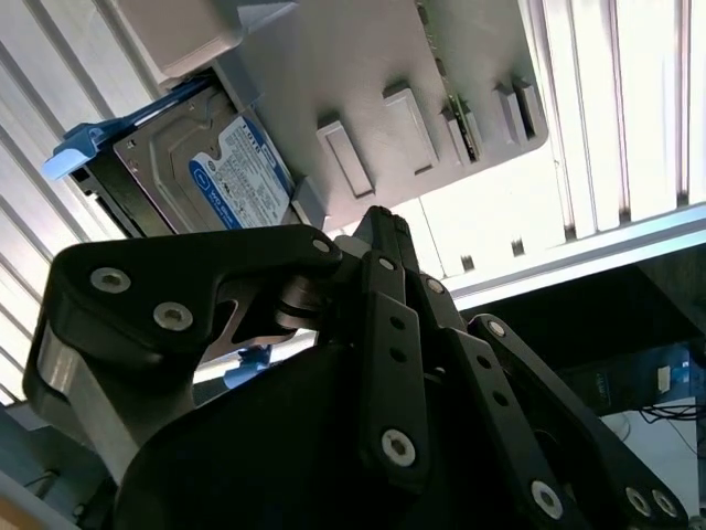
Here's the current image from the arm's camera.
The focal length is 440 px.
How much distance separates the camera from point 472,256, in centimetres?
Maybe 34.3 centimetres.

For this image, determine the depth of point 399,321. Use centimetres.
9.3 centimetres.

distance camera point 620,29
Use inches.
Approximately 10.0 inches.

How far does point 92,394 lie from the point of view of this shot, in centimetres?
Maybe 7.1 centimetres.

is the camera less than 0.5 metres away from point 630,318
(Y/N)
N

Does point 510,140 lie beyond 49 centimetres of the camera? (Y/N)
N

